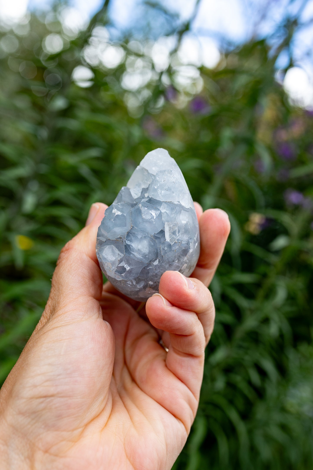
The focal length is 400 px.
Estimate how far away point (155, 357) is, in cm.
22.3
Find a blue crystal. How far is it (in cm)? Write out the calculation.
Location: (150, 229)
Edges: (130, 296), (168, 152)
Apparent size = sqrt((168 - 130)^2 + (296 - 152)^2) = 149 px
Real size ≈ 7.2 cm
Distance from the camera = focal length * real size / apparent size = 400 * 7.2 / 149 = 19.3 cm
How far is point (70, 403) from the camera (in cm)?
17.5
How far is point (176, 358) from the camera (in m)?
0.211
